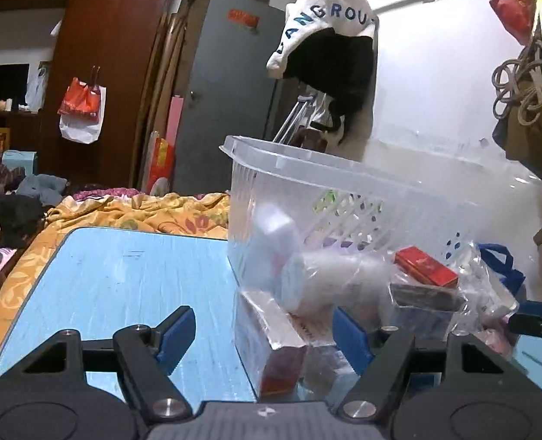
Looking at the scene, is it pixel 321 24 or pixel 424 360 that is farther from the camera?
pixel 321 24

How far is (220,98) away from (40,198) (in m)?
1.852

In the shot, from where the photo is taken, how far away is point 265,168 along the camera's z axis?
21.5 centimetres

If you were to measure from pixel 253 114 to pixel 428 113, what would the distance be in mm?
1904

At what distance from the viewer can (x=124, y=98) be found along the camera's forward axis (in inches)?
80.88

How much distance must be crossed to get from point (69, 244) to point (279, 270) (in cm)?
22.0

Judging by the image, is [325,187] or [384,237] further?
[384,237]

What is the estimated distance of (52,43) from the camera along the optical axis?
203.2cm

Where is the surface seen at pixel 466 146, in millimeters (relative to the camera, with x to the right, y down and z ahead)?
(629, -246, 885)

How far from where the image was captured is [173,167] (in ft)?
8.595

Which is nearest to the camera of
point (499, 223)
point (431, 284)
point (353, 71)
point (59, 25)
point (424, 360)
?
point (424, 360)

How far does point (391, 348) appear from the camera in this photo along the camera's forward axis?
8.9 cm

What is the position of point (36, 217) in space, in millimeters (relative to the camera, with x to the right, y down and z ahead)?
(-810, -21, 903)

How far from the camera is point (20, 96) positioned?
1926 mm

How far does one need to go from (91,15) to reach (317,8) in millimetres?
1709

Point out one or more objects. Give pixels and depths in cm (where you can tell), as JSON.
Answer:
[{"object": "blue table", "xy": [125, 274], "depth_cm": 26.3}, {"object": "red box", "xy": [426, 265], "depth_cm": 23.3}, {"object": "wall", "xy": [428, 75], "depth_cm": 105.5}, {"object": "clear plastic basket", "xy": [307, 159]}]

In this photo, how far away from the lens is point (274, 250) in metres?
0.232

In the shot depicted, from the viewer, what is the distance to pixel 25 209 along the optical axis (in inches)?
34.51
